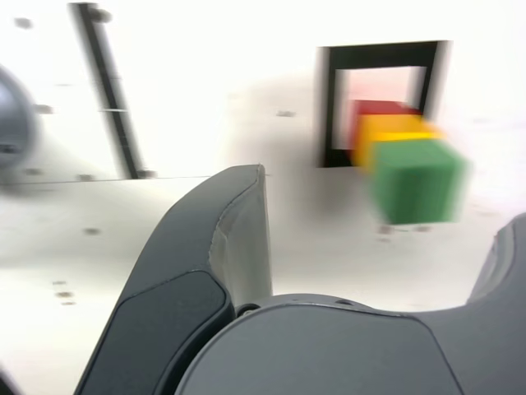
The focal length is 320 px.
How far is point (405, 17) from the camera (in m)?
0.243
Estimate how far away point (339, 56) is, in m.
0.258
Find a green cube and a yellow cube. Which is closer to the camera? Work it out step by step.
Green cube: at (417, 173), depth: about 18.7 cm
Yellow cube: at (399, 127), depth: about 22.4 cm
Compare the depths: 18.7 < 22.4
Closer: green cube
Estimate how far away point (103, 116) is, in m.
0.285
